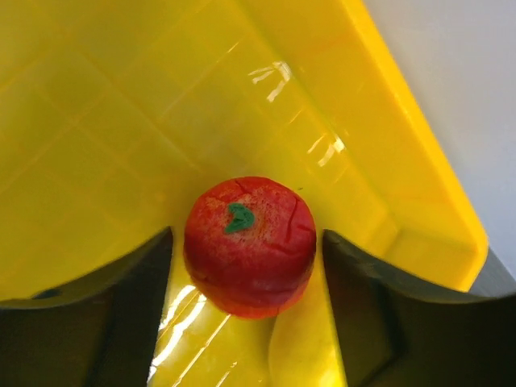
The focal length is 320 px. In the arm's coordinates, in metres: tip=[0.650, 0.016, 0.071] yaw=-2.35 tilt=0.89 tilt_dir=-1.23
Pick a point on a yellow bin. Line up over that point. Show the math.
Yellow bin: pixel (419, 161)
Going straight down, the gripper lands at: (251, 233)
Error right in the image ≈ 0.101 m
Error up in the image ≈ 0.033 m
Image right, in the arm's axes = (cos(yaw), sin(yaw)) = (cos(-2.35), sin(-2.35)) = (-0.703, -0.711)
Image up, in the arm's axes = (-sin(yaw), cos(yaw)) = (0.711, -0.703)
Move = error right · image right + error up · image up = 0.101 · (-0.703, -0.711) + 0.033 · (0.711, -0.703) = (-0.048, -0.095) m
Goal = tip + move = (0.650, 0.016) + (-0.048, -0.095) = (0.602, -0.079) m
Distance to move = √((-0.048)² + (-0.095)²) = 0.106 m
Lined up to begin with (within 0.02 m)? 0.106 ≥ 0.02, so no
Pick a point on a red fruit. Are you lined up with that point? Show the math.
Red fruit: pixel (254, 267)
Going straight down, the gripper lands at: (251, 233)
Error right in the image ≈ -0.011 m
Error up in the image ≈ -0.008 m
Image right, in the arm's axes = (cos(yaw), sin(yaw)) = (cos(-2.35), sin(-2.35)) = (-0.703, -0.711)
Image up, in the arm's axes = (-sin(yaw), cos(yaw)) = (0.711, -0.703)
Move = error right · image right + error up · image up = -0.011 · (-0.703, -0.711) + (-0.008) · (0.711, -0.703) = (0.002, 0.013) m
Goal = tip + move = (0.650, 0.016) + (0.002, 0.013) = (0.652, 0.029) m
Distance to move = √(0.002² + 0.013²) = 0.013 m
Lined up (within 0.02 m)? 0.013 < 0.02, so yes
